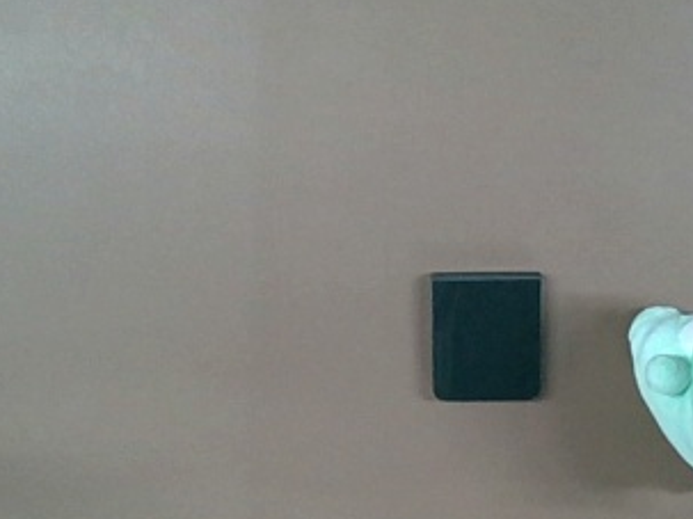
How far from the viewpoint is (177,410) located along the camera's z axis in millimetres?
609

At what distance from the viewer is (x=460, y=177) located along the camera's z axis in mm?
577

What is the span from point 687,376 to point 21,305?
0.432 meters

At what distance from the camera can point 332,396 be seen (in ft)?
1.961

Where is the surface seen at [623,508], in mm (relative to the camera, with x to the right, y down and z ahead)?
(189, 171, 583)

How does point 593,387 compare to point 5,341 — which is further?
point 5,341

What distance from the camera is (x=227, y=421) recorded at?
1.990 ft

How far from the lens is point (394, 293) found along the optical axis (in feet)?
1.928

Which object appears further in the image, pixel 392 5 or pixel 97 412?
pixel 97 412

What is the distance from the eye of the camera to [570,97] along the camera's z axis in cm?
56.5

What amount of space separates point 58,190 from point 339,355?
215 millimetres

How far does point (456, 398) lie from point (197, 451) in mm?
181

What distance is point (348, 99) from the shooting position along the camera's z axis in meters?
0.580

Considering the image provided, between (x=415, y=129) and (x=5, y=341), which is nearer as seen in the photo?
(x=415, y=129)

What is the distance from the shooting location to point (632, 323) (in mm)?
572

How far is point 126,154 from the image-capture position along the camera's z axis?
0.598 metres

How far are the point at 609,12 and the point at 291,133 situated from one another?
21.6cm

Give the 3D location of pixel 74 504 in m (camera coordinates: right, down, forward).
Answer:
(-0.189, 0.171, 0.623)

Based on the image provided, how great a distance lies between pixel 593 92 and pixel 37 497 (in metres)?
0.467

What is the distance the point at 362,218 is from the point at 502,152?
0.100 m

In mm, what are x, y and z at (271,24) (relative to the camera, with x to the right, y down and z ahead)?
(-47, -149, 581)
